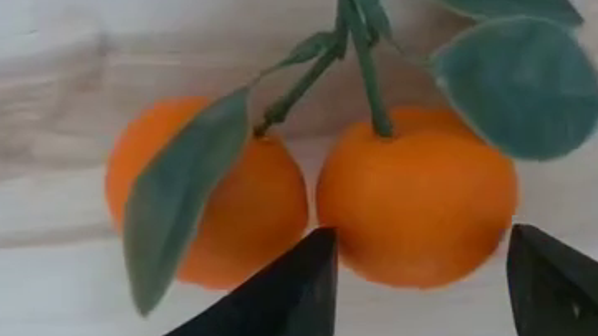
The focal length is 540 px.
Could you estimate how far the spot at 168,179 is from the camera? 10.3 cm
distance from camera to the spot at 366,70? 12.1 cm
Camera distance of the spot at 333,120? 13.7 cm
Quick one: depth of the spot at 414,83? 13.4 cm
